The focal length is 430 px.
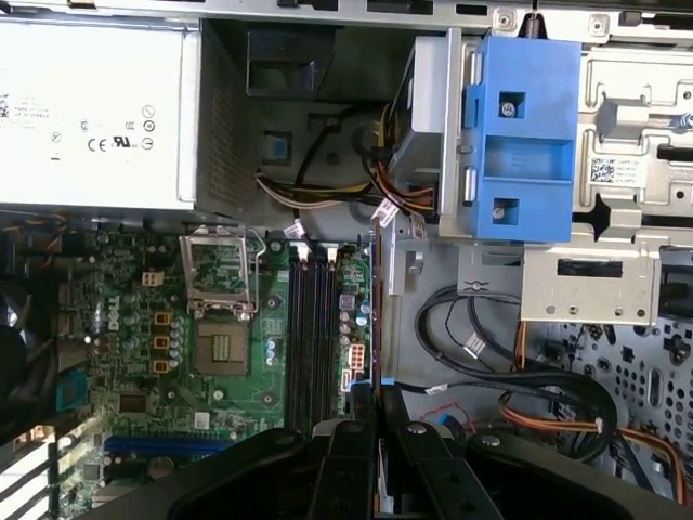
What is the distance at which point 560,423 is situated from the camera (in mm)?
277

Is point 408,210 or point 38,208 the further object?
point 408,210

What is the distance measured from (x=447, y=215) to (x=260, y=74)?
10.1 centimetres

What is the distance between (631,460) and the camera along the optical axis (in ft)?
0.726

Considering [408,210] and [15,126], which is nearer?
[15,126]

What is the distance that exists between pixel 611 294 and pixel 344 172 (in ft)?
0.681

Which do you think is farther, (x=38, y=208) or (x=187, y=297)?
(x=187, y=297)

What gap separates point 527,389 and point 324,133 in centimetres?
23.8

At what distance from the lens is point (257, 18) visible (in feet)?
0.570

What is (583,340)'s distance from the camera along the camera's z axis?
1.020ft

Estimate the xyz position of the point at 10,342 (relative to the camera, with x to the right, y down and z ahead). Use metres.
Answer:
(-0.190, 0.044, 0.239)

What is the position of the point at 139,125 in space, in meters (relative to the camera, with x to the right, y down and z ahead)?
(-0.089, -0.060, 0.181)

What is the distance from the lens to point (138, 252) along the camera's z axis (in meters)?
0.324

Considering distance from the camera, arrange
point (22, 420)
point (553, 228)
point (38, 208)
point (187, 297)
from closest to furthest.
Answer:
point (553, 228)
point (38, 208)
point (22, 420)
point (187, 297)

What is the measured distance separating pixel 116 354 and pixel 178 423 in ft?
0.233

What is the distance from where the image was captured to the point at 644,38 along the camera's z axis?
0.584ft

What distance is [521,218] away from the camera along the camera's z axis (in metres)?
0.173

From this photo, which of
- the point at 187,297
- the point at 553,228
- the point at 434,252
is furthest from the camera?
the point at 434,252

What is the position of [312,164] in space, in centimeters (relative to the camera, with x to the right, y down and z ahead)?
(-2.7, -7.9, 33.3)

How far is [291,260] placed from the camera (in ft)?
1.051

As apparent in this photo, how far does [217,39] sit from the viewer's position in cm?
19.7

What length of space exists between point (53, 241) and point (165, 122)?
162 mm
